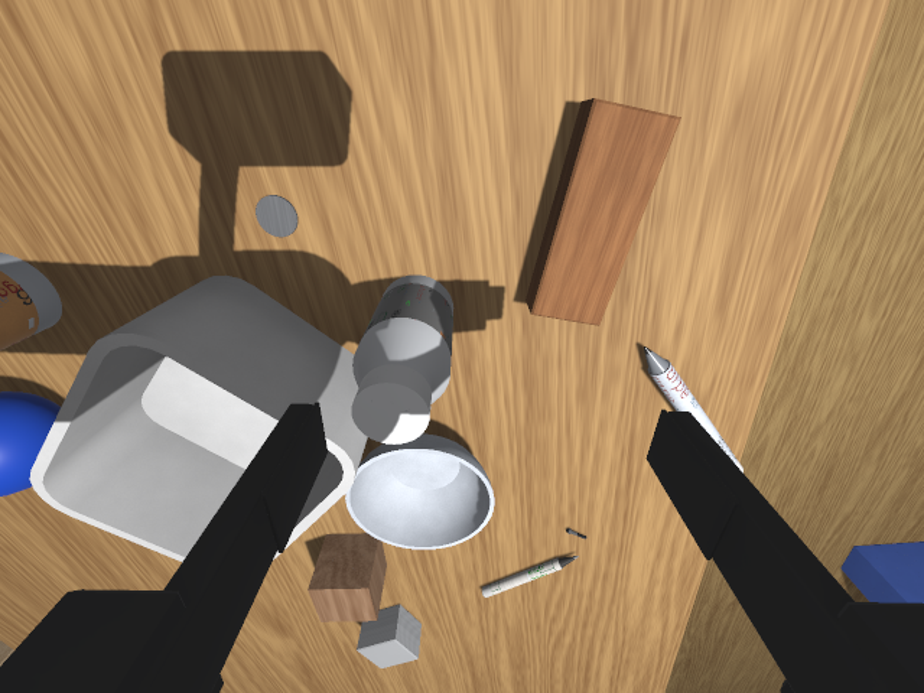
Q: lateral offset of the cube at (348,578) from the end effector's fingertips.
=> 0.099 meters left
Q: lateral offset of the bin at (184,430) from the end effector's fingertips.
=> 0.211 meters left
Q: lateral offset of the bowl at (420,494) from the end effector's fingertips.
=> 0.042 meters left
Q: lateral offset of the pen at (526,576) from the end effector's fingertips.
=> 0.051 meters right
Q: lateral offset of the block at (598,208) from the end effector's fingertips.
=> 0.057 meters right
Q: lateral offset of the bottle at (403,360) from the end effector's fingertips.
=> 0.032 meters left
